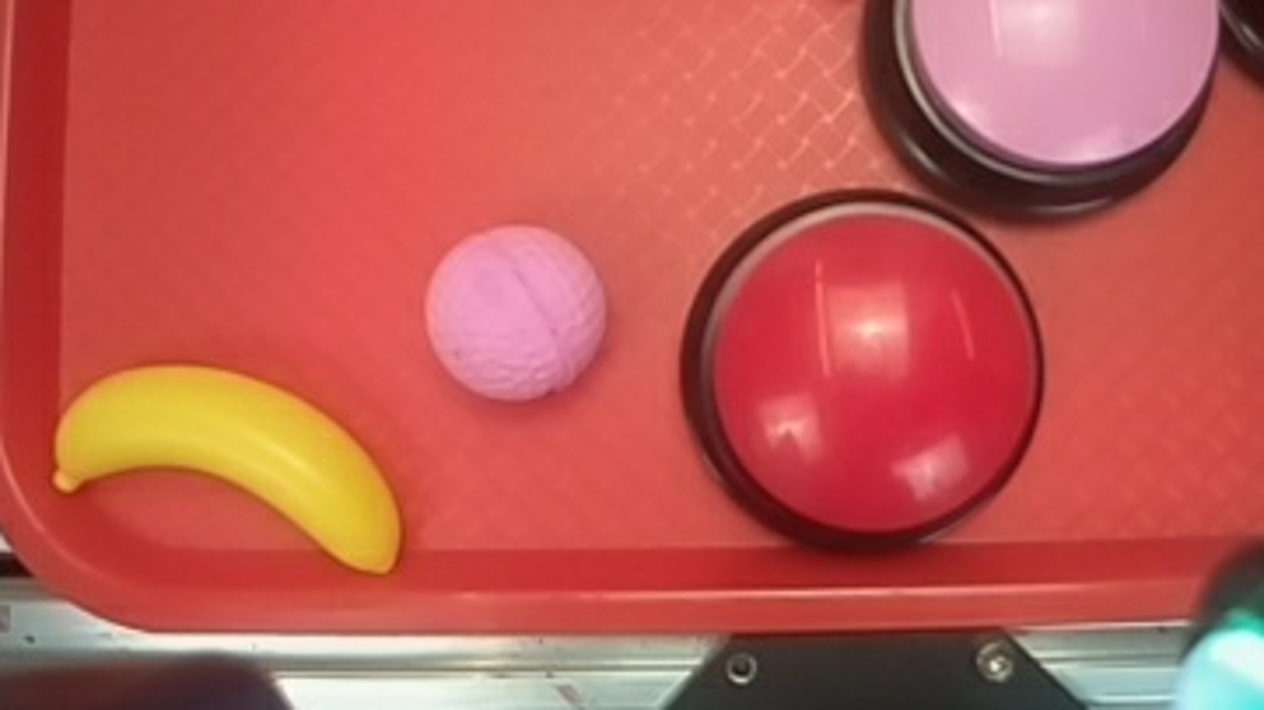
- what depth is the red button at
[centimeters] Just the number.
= 24.5
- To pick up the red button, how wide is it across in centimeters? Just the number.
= 7.9
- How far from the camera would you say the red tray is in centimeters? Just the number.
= 28.2
